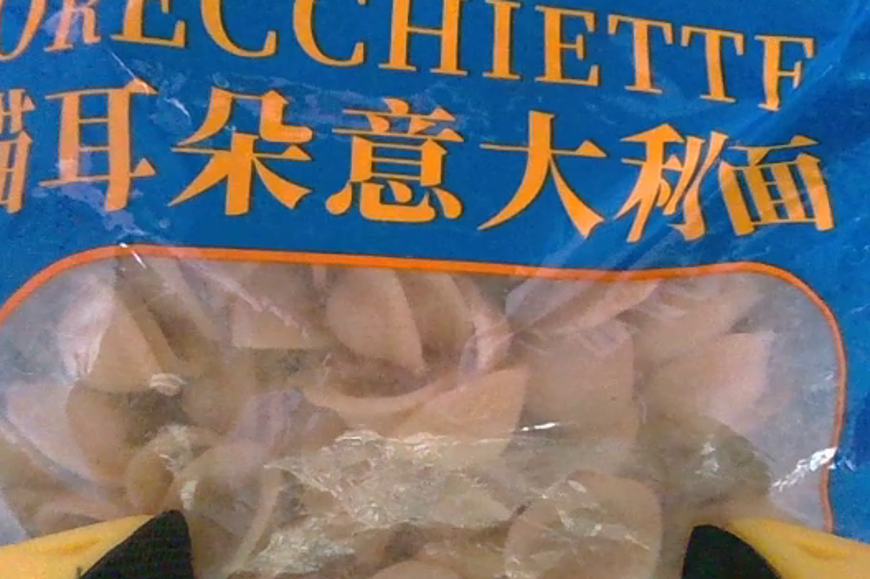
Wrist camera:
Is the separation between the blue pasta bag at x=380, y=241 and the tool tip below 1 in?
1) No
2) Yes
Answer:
1)
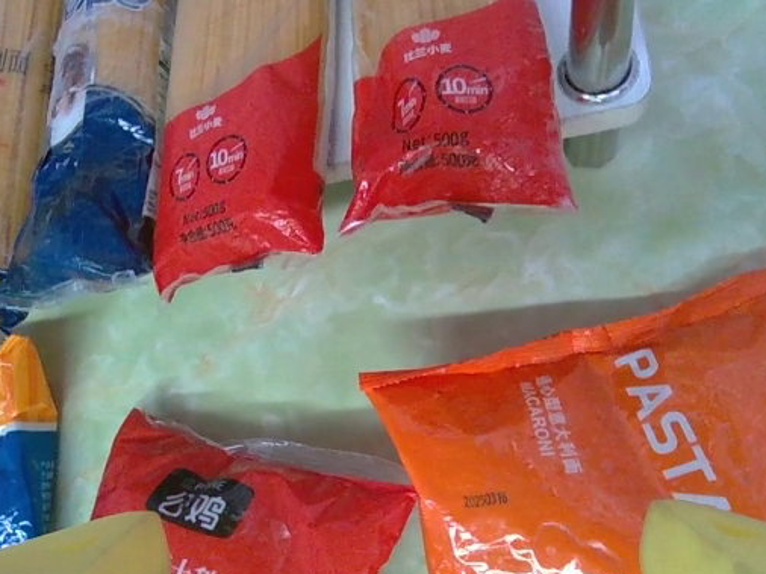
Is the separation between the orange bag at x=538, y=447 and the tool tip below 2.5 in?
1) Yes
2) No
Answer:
2)
